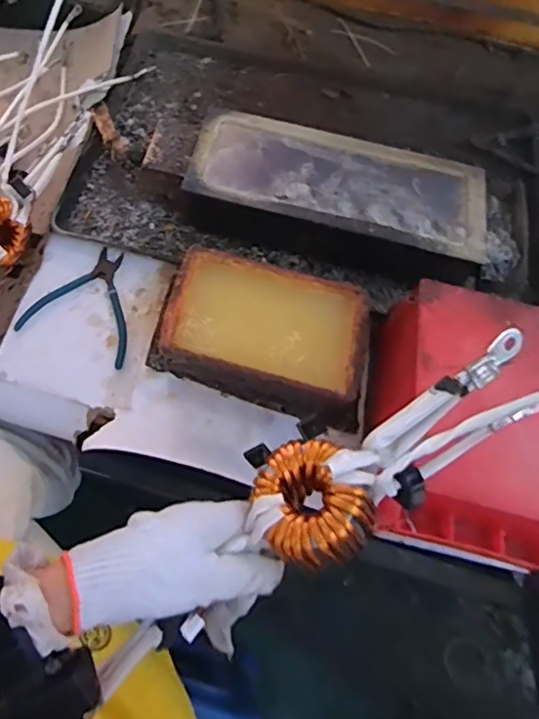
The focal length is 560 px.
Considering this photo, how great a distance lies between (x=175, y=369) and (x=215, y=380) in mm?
45

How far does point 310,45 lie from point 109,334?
0.61 meters

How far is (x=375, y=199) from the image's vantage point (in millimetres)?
653

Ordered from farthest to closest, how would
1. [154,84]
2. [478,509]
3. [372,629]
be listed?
[372,629] > [154,84] > [478,509]

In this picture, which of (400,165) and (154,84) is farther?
(154,84)

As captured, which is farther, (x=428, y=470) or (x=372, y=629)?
(x=372, y=629)

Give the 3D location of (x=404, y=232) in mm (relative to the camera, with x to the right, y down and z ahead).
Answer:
(144, -144, 634)

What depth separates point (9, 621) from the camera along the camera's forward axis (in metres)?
0.33

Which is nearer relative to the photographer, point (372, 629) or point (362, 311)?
point (362, 311)

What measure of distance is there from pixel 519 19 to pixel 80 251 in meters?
0.85

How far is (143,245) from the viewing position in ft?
2.19

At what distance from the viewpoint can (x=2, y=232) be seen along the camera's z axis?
590 mm

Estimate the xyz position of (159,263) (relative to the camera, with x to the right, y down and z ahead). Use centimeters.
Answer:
(-13.4, -11.9, 66.0)

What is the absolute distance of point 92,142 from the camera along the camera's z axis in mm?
690

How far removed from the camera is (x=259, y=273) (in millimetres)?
623

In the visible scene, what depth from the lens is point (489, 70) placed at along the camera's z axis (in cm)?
90.9

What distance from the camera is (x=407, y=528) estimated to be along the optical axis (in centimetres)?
52.4

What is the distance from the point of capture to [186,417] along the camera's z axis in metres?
0.59

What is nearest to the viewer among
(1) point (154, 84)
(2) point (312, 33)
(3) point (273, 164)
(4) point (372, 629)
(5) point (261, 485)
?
(5) point (261, 485)

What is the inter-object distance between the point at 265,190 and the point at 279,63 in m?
0.34

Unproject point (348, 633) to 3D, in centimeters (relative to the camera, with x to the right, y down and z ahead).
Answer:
(16.6, 62.1, 146.6)

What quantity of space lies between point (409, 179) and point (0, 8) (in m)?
0.66

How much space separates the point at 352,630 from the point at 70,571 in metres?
1.25
